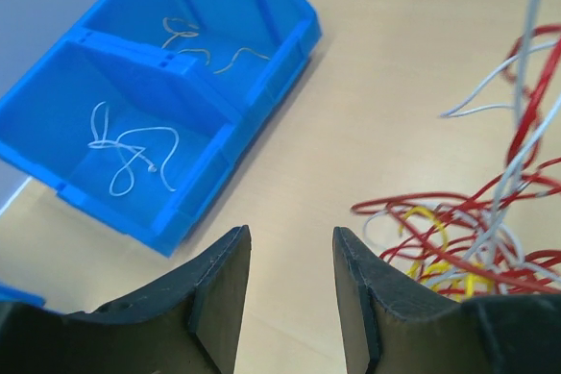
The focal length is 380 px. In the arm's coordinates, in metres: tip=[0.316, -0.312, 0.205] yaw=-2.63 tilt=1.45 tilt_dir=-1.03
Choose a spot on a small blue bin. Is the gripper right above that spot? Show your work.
Small blue bin: at (235, 11)
Going straight down, the gripper lands at: (363, 330)
Error right in the image ~ -0.113 m
Error up in the image ~ 0.372 m
Image right, in the arm's axes = (cos(yaw), sin(yaw)) = (cos(-2.63), sin(-2.63)) = (-0.872, -0.490)
Image up, in the arm's axes = (-sin(yaw), cos(yaw)) = (0.490, -0.872)
Move = error right * image right + error up * image up = -0.113 * (-0.872, -0.490) + 0.372 * (0.490, -0.872) = (0.281, -0.269) m
Goal = tip + move = (0.316, -0.312) + (0.281, -0.269) = (0.597, -0.581) m
Length of the move = sqrt(0.281**2 + (-0.269)**2) = 0.389 m
Lined up (within 0.02 m)? 0.389 >= 0.02, so no
